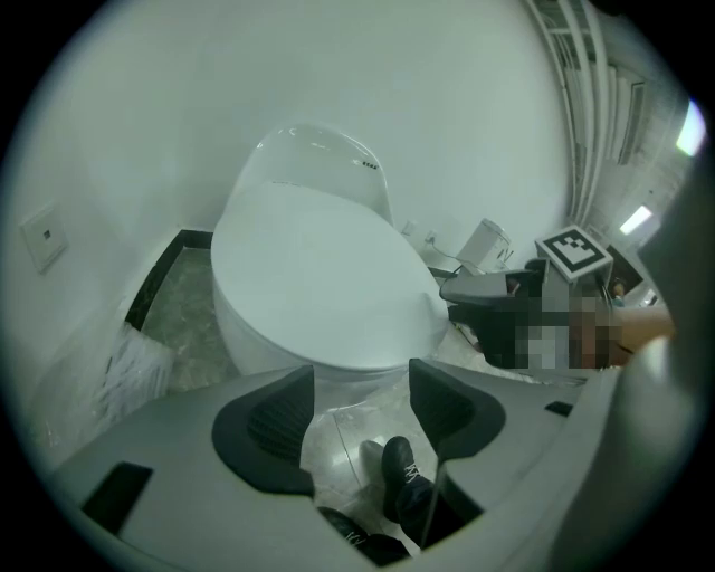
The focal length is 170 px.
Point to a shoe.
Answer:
(400, 469)

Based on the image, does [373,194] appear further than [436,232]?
No

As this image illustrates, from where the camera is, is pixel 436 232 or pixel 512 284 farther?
pixel 436 232

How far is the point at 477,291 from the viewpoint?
0.148 metres

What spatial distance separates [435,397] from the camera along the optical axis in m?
0.065

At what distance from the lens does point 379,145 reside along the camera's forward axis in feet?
2.026

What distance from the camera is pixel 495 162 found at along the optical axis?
82.1 centimetres

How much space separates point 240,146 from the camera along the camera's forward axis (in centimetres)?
44.4

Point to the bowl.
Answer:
[263, 356]

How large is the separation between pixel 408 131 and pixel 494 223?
667 mm

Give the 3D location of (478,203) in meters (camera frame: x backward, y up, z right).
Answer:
(-1.042, 0.604, 0.907)

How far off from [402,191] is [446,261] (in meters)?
0.849

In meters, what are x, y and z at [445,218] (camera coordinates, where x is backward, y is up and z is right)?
(-1.038, 0.449, 0.593)

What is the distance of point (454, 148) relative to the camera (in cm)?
70.0

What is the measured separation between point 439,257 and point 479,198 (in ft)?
1.845

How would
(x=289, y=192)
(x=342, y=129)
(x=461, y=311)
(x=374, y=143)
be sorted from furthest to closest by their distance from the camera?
1. (x=374, y=143)
2. (x=342, y=129)
3. (x=289, y=192)
4. (x=461, y=311)

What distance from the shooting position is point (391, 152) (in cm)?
65.2

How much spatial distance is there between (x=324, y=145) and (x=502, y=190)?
4.879 feet

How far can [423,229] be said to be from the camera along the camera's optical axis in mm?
1045
